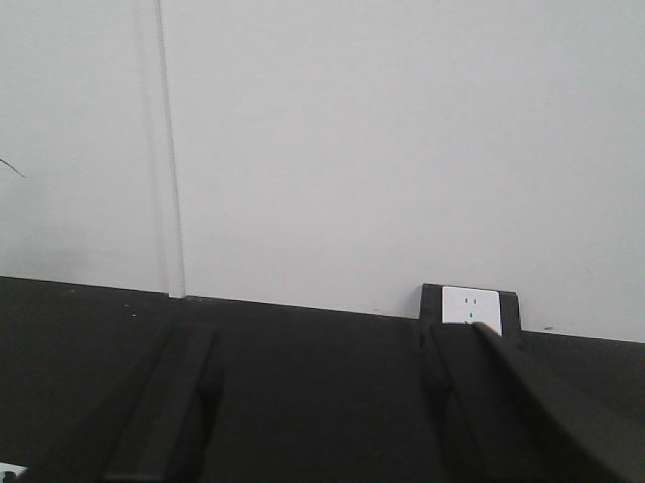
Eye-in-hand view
Q: Is the spot at pixel (258,377) nearer than 0.3 m to the camera or not?
A: no
Q: Give me the depth of the spot at pixel (591,178).
A: 0.72 m
Q: Along the viewing direction, how far away is the spot at pixel (133,341)?
A: 0.76 m
